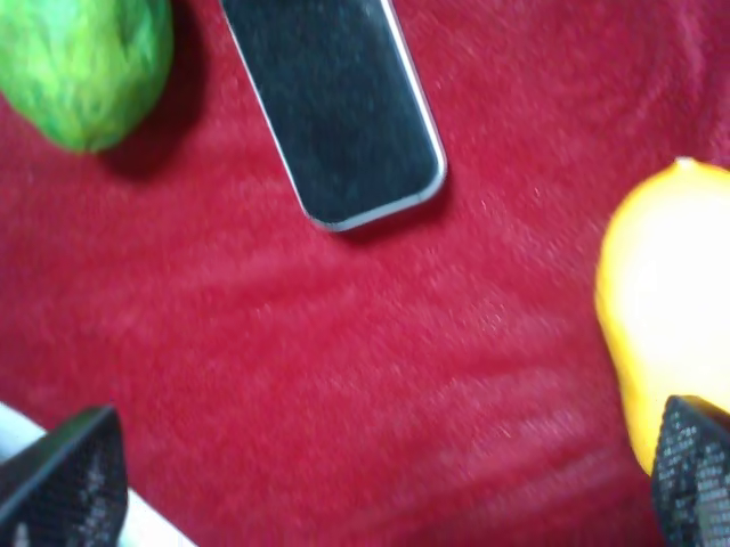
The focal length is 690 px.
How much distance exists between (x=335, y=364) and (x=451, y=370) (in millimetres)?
50

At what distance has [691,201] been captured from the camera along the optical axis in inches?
9.21

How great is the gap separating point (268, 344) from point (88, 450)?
21.2cm

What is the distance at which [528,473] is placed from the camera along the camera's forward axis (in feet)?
1.00

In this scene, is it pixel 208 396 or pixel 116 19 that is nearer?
pixel 116 19

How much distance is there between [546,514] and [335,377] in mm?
111

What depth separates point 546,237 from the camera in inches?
11.13

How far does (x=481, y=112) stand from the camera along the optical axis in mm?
274

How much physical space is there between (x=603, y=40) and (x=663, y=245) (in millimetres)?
84

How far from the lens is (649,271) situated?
0.782ft

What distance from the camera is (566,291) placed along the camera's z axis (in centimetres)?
28.7

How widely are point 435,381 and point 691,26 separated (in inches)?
6.72

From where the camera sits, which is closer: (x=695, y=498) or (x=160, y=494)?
(x=695, y=498)

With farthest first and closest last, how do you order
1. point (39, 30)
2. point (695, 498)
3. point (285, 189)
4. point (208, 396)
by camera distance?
point (208, 396)
point (285, 189)
point (39, 30)
point (695, 498)

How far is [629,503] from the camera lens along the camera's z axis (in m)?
0.30

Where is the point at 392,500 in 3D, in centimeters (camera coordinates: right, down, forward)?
(1.2, 10.3, 31.7)

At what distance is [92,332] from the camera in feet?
1.04

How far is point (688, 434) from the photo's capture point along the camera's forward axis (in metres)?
0.10

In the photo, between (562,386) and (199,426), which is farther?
(199,426)

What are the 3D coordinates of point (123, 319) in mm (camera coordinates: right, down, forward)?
(-109, 21, 314)

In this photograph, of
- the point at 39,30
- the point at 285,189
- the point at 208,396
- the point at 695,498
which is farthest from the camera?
the point at 208,396

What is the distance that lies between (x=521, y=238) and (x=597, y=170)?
39 millimetres

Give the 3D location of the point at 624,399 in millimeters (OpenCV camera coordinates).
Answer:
(98, 48, 268)
